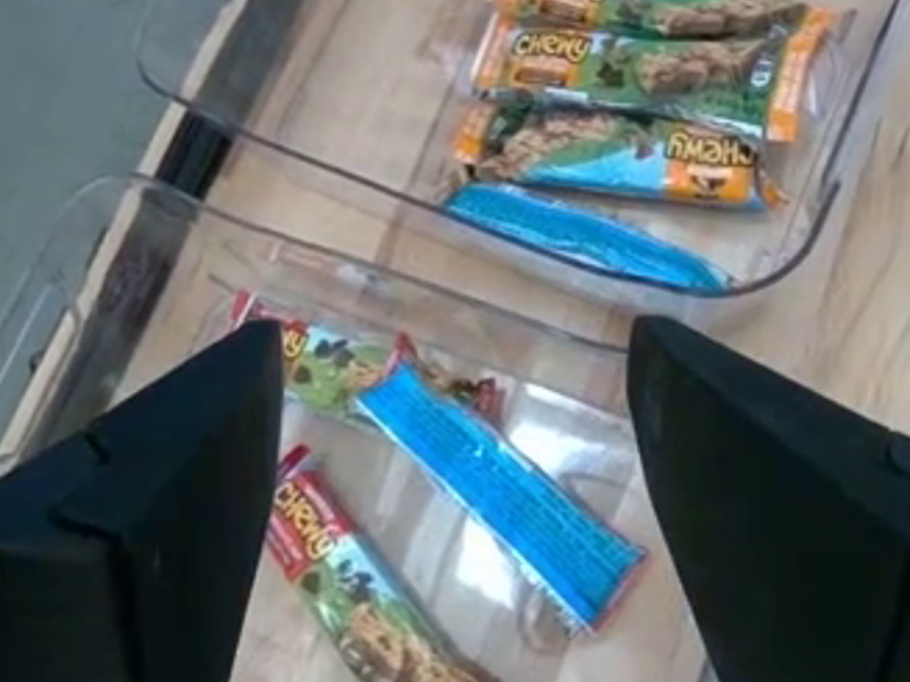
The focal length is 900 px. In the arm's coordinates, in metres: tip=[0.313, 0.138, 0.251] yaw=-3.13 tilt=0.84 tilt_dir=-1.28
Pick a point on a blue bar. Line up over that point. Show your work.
Blue bar: pixel (499, 505)
Going straight down, the gripper lands at: (613, 543)
Offset right in the image: about -0.038 m
Offset up in the image: about 0.013 m
Image right, in the arm's axes = (cos(yaw), sin(yaw)) = (cos(-3.13), sin(-3.13)) = (-1.000, -0.012)
Image up, in the arm's axes = (-sin(yaw), cos(yaw)) = (0.012, -1.000)
Move = offset right * image right + offset up * image up = -0.038 * (-1.000, -0.012) + 0.013 * (0.012, -1.000) = (0.038, -0.013) m
Target = tip + move = (0.313, 0.138) + (0.038, -0.013) = (0.351, 0.125) m
Length of the move = sqrt(0.038^2 + (-0.013)^2) = 0.040 m
Lined up to begin with (within 0.02 m)? 0.040 >= 0.02, so no
